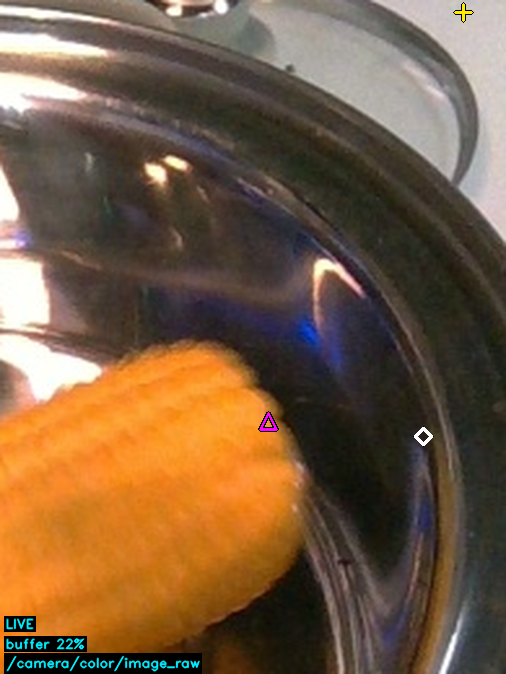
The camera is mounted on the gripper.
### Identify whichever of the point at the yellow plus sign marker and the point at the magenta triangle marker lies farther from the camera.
The point at the yellow plus sign marker is farther.

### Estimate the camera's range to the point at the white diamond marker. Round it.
Somewhere near 17 cm.

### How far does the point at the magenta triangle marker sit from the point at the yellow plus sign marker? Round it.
The distance is about 34 cm.

